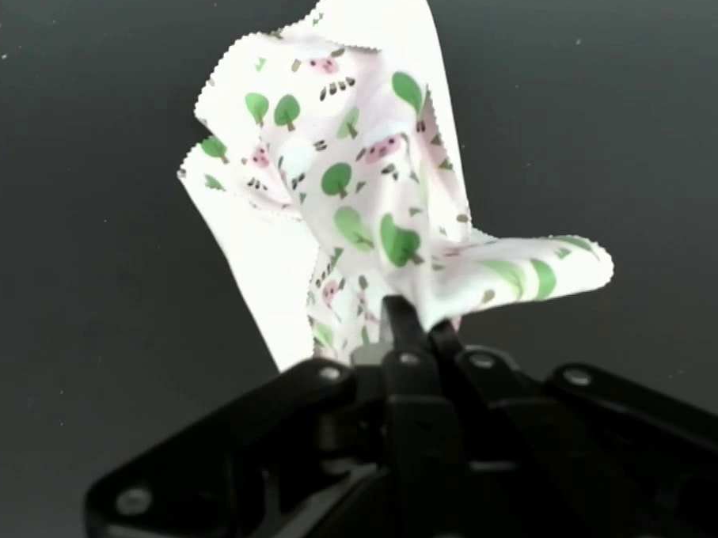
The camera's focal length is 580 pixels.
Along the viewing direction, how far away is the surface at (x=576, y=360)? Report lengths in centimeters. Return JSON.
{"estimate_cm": 34.8}
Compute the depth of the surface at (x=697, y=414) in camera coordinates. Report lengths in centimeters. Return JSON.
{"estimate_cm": 11.5}
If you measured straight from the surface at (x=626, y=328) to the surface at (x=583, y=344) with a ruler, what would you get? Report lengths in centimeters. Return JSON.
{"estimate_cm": 2.5}
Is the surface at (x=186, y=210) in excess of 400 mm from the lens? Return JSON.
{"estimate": false}
